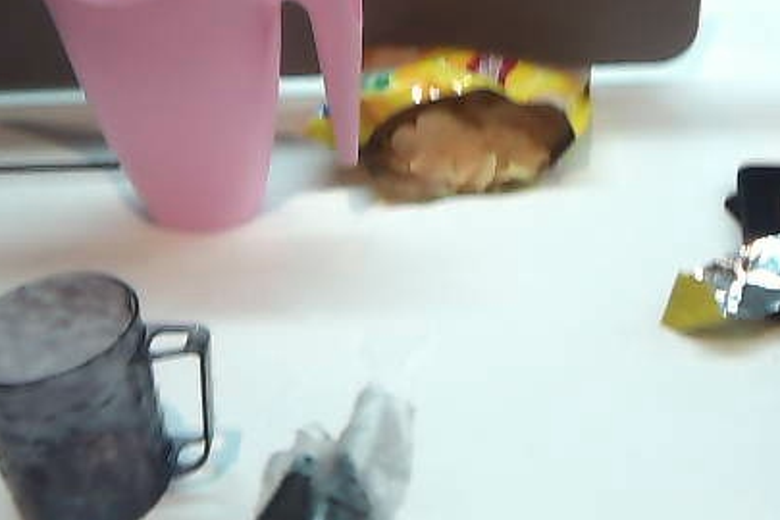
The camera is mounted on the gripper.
(1) Give the horizontal offset in the image from the fingertips to the cup.
Solution: Left by 13.4 centimeters
(2) Distance the end effector must still advance to draw level with the cup?
Solution: 18.5 centimeters
